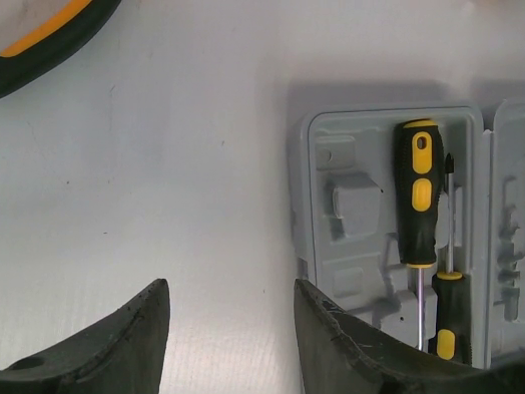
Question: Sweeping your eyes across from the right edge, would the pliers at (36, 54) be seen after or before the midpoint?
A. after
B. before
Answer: A. after

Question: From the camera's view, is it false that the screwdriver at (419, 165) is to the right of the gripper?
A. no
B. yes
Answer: A. no

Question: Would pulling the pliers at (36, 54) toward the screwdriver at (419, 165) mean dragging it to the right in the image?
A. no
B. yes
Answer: B. yes

